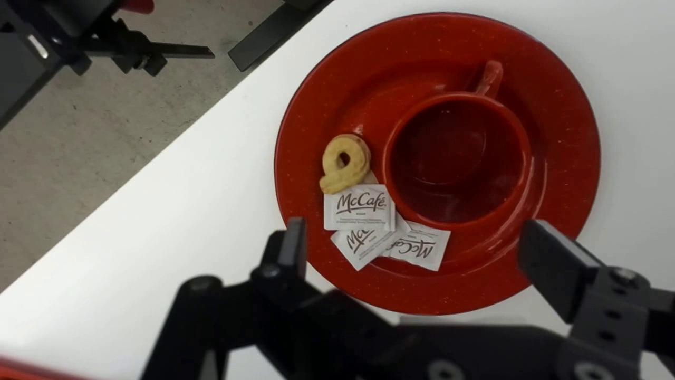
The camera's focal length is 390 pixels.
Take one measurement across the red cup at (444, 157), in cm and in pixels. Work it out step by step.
Actual span ≈ 10.0 cm
Edges: (383, 179), (523, 129)
Span in pixels = √((523 - 383)² + (179 - 129)²) = 149 px
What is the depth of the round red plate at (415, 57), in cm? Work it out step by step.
Actual span ≈ 26.8 cm
Edges: (323, 276), (546, 48)
Span in pixels = √((546 - 323)² + (276 - 48)²) = 319 px
Depth = focal length · actual span / span in pixels = 390 · 26.8 / 319 = 32.8 cm
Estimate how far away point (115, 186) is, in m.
1.566
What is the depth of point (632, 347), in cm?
8.2
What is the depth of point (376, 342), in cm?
8.1
